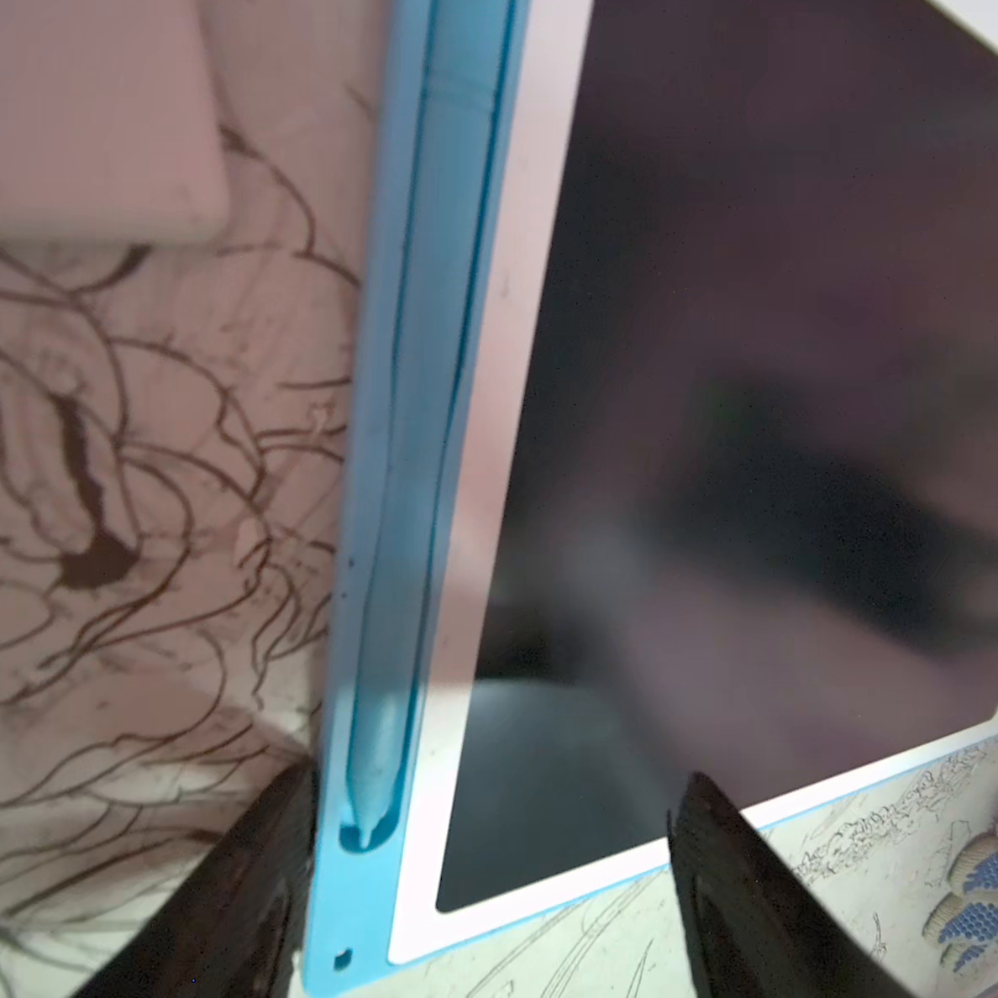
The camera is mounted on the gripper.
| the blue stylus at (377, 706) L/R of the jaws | Left |
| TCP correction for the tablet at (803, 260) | Right 51 mm / up 76 mm |
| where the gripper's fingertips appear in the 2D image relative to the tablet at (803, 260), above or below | Below |
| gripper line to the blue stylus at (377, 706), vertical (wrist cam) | Up 18 mm |
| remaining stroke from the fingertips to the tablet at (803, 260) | 38 mm |
